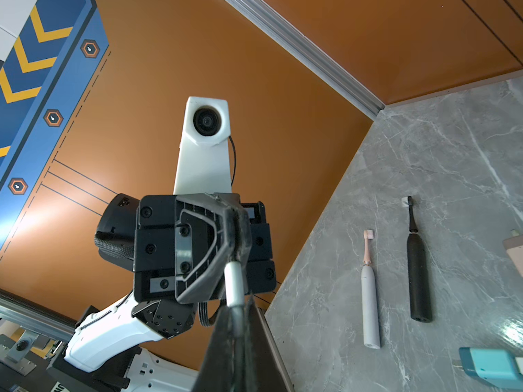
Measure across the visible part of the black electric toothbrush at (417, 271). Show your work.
Actual size: about 21.9 cm
Endpoints: (410, 196), (422, 322)
Size in pixels = sqrt((422 - 410)^2 + (322 - 196)^2) = 127 px
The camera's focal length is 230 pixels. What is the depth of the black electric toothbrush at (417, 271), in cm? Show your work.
Depth = focal length * actual size / size in pixels = 230 * 21.9 / 127 = 39.7 cm
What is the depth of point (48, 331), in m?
0.649
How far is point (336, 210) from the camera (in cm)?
66.9
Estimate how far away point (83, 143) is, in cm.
63.3
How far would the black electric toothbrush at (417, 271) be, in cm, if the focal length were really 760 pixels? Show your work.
Depth = focal length * actual size / size in pixels = 760 * 21.9 / 127 = 131.1 cm
